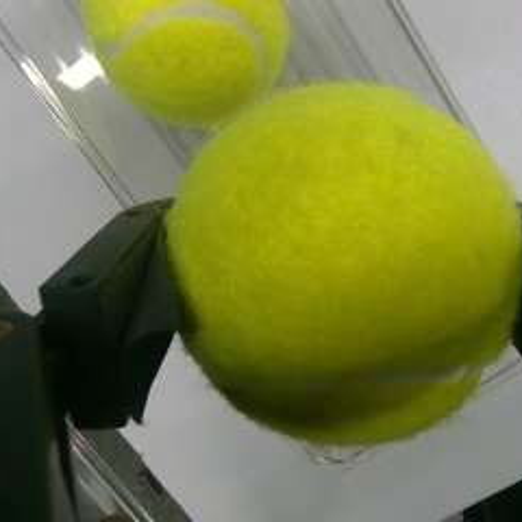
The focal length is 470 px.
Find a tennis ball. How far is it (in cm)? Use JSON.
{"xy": [344, 229], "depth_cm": 7.2}
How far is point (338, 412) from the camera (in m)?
0.080
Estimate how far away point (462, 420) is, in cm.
24.1
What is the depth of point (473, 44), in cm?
20.1
